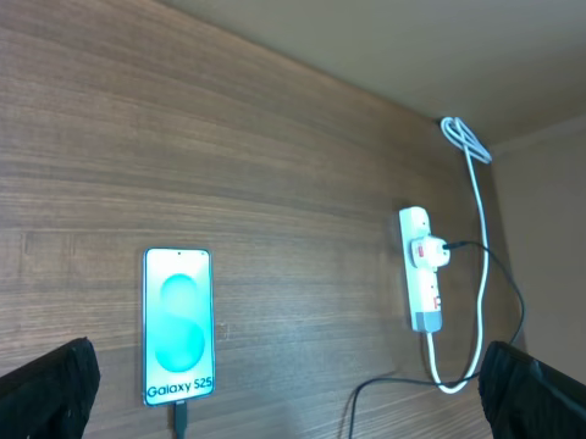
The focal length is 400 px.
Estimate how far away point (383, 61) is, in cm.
61.4
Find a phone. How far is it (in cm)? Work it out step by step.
Position in the image: (178, 348)
Edge pixels: (178, 249), (178, 400)
Size in pixels = 400 - 249 = 151 px
Physical size ≈ 14.3 cm
Distance = focal length × physical size / size in pixels = 400 × 14.3 / 151 = 37.9 cm
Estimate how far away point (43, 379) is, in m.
0.074
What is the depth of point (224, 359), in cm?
41.4
